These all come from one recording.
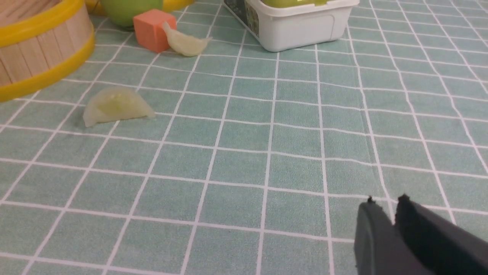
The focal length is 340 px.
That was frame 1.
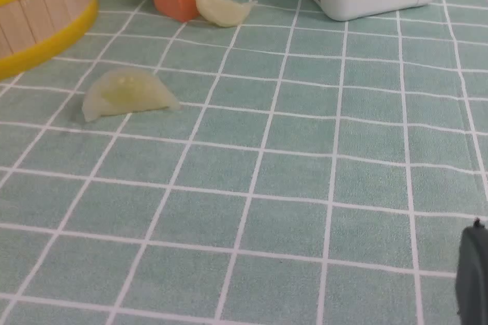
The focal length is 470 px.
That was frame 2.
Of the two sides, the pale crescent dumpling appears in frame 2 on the left.
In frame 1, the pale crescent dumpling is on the left.
